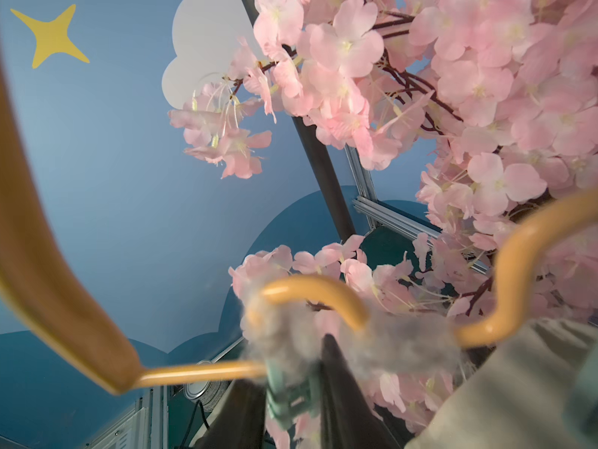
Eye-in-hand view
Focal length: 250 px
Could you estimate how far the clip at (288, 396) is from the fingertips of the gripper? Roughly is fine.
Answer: 0.02 metres
